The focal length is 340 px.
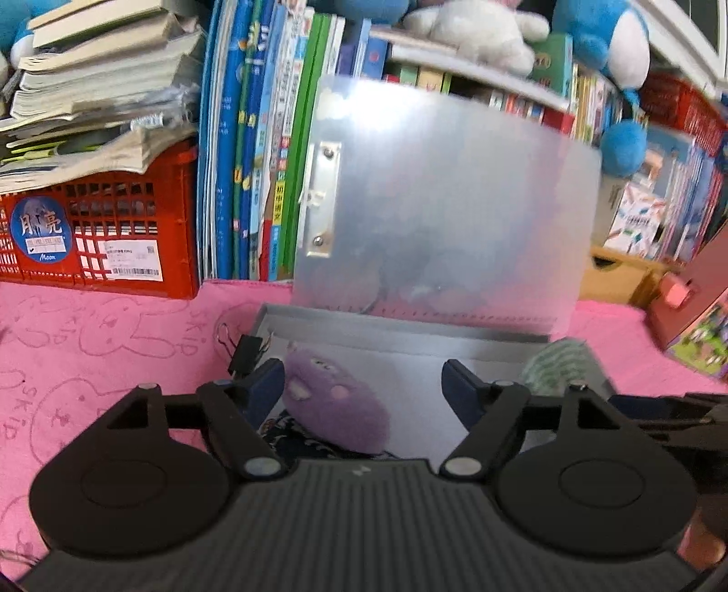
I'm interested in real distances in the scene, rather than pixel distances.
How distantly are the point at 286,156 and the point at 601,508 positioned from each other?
0.30 metres

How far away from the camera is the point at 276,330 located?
0.858ft

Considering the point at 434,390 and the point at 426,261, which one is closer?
the point at 434,390

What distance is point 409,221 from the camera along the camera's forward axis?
30.0cm

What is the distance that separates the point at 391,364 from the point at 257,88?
247mm

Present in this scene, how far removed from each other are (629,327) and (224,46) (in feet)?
1.94

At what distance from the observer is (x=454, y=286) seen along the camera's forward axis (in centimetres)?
32.7

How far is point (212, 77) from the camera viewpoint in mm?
215

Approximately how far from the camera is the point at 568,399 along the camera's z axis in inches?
3.21

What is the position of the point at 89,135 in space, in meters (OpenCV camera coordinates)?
(-0.207, -0.113, 0.174)

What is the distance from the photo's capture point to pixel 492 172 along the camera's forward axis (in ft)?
0.97

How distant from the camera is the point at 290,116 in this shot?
25.6 cm

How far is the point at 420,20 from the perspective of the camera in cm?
30.7

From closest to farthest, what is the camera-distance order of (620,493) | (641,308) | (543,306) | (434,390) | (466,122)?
(620,493), (434,390), (466,122), (543,306), (641,308)

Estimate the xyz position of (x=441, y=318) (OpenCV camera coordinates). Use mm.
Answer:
(77, 33, 332)

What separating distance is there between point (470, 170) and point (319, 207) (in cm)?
14.4

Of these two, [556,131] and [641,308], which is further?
[641,308]

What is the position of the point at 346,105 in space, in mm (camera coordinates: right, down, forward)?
(-15, -153, 260)

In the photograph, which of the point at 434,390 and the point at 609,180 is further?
the point at 609,180

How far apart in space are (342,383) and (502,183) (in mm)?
245

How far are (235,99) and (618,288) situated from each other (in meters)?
0.54

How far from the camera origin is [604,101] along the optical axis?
1.061 feet

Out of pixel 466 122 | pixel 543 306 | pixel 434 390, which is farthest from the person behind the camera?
pixel 543 306
